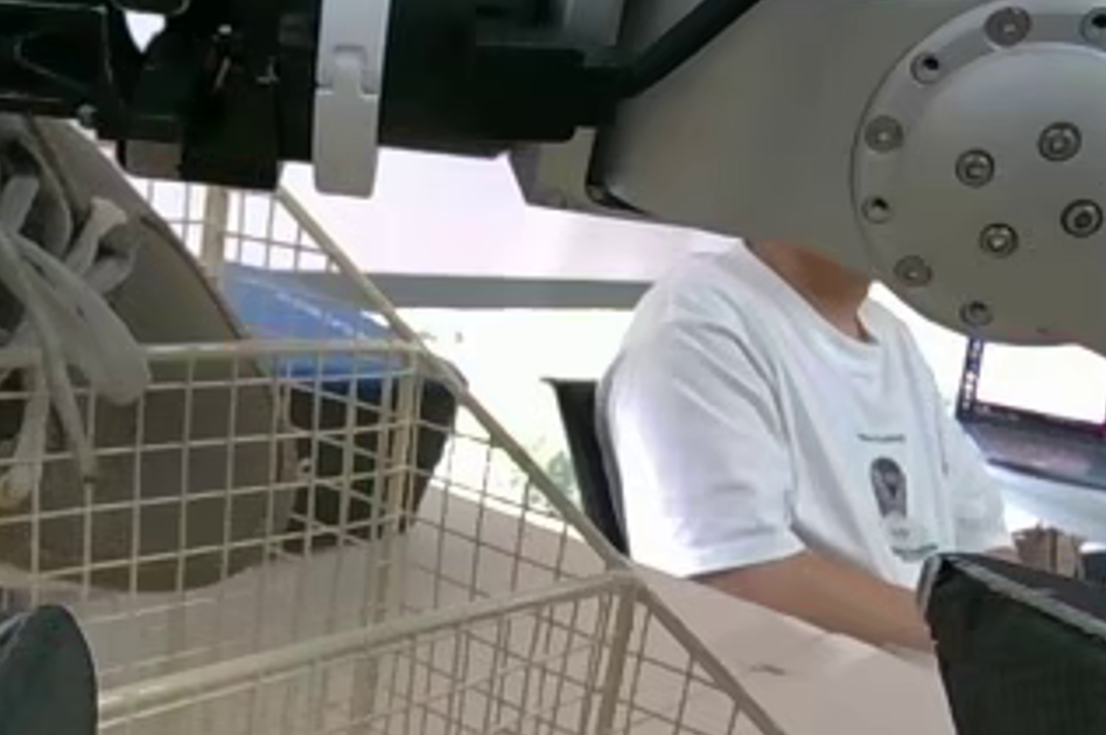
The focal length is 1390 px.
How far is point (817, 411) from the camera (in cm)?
99.3
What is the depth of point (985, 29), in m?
0.189
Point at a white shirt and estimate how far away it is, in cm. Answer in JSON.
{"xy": [789, 425], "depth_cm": 98.8}
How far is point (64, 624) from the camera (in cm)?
9.4
